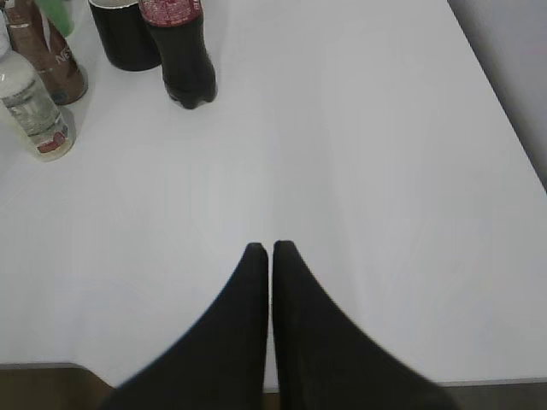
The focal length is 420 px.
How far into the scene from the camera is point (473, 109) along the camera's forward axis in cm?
45.7

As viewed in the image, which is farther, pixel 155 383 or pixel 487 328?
pixel 487 328

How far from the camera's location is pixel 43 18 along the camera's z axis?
440 millimetres

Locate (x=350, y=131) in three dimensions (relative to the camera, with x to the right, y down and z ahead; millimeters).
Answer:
(82, -62, 455)

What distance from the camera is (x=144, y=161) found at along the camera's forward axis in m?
0.46

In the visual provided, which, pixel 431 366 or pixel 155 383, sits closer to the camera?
pixel 155 383

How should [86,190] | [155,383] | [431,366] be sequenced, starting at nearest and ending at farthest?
[155,383] → [431,366] → [86,190]

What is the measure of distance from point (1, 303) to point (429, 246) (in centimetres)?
38.2

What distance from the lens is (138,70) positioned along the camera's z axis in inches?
21.17

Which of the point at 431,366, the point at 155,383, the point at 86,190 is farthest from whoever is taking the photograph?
the point at 86,190

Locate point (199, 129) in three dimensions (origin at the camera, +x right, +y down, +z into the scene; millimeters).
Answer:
(-86, -68, 474)

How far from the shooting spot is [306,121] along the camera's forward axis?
1.535ft

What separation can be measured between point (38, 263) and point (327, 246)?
27.0 centimetres

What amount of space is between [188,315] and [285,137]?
21.1cm

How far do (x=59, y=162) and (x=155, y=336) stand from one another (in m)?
0.23

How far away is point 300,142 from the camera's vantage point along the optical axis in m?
0.45

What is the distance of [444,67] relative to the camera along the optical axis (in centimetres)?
49.8

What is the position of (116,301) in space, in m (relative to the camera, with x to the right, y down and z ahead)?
(-0.138, 0.097, 0.366)

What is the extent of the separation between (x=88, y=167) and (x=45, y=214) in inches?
2.54

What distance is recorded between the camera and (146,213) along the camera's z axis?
416 millimetres

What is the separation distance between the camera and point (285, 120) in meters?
0.47

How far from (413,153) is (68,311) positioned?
14.02 inches

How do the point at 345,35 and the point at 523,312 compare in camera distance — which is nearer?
the point at 523,312
